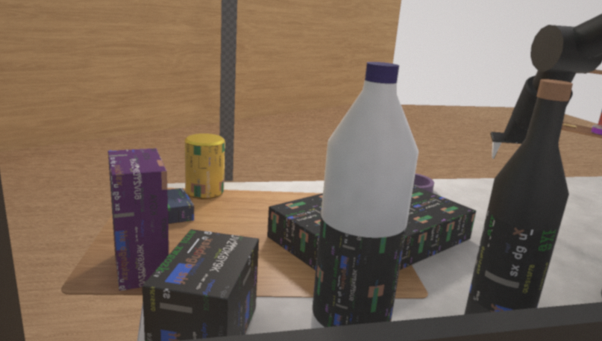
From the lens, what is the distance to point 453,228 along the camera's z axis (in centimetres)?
74.8

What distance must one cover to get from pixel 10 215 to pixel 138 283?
6.649 feet

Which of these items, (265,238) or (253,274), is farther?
(265,238)

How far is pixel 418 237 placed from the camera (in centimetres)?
69.0

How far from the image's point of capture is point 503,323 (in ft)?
1.023

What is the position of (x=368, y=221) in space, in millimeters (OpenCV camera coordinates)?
(63, 48, 435)

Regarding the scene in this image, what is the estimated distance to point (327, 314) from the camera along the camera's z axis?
48.2 cm

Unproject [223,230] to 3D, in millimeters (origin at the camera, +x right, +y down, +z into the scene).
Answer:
(-127, 99, 762)

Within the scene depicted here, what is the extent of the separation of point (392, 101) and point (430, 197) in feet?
1.424

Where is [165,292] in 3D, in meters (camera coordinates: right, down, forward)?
(-0.128, 0.115, 0.437)

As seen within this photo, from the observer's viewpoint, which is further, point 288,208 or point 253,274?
point 288,208

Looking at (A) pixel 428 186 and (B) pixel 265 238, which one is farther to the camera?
(A) pixel 428 186

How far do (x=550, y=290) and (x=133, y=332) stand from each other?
1.293 m

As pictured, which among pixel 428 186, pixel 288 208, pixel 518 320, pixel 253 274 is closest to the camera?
pixel 518 320

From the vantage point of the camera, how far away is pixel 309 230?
0.665 meters

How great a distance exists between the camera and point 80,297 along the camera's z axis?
167.2 centimetres

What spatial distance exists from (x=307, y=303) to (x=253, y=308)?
0.075m

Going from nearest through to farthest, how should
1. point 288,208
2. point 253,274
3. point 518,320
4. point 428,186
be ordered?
point 518,320
point 253,274
point 288,208
point 428,186

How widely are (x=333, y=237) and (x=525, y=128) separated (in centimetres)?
51.2

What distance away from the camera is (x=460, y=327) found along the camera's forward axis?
30.4cm

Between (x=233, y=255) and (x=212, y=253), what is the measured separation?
0.075 ft

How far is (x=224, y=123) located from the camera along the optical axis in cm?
273.8

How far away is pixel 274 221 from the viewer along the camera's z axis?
0.728 metres
